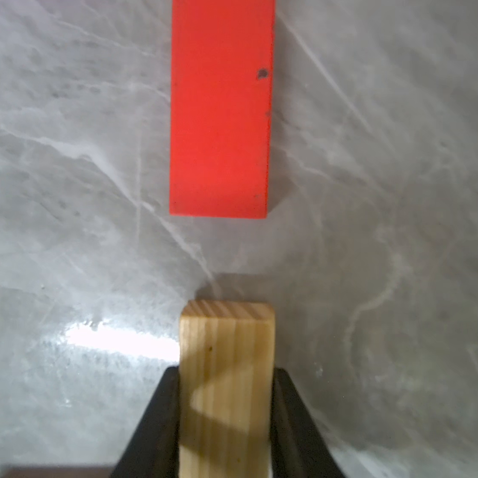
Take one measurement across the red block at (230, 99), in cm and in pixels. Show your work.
Real size ≈ 2.9 cm
Opposite edges: (171, 98), (270, 101)
Apparent size = √((270 − 171)² + (101 − 98)²) = 99 px
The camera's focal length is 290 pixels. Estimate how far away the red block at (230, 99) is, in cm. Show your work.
Distance = focal length × real size ÷ apparent size = 290 × 2.9 ÷ 99 = 8.5 cm
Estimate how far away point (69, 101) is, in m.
0.104
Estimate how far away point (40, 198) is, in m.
0.108
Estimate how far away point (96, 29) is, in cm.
10.0
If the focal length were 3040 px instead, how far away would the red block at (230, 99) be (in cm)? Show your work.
Distance = focal length × real size ÷ apparent size = 3040 × 2.9 ÷ 99 = 89.1 cm
